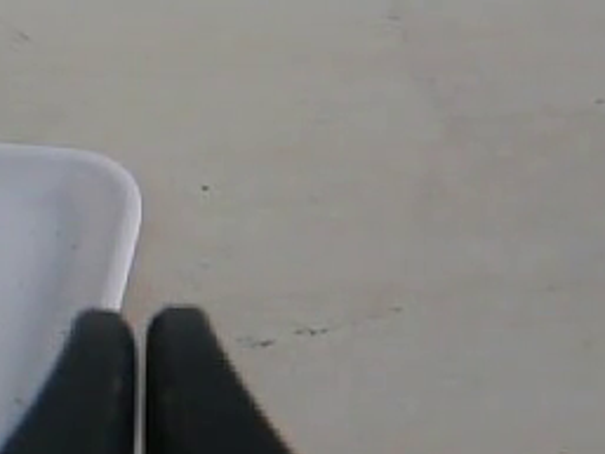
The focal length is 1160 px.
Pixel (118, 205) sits 390 mm from the camera.
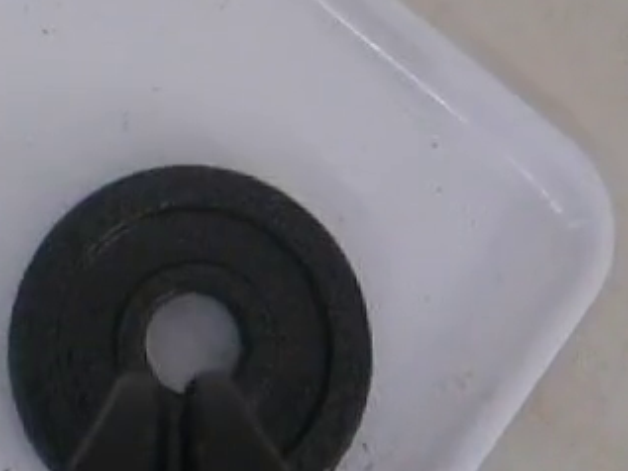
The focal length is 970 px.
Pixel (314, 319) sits 255 mm from the camera.
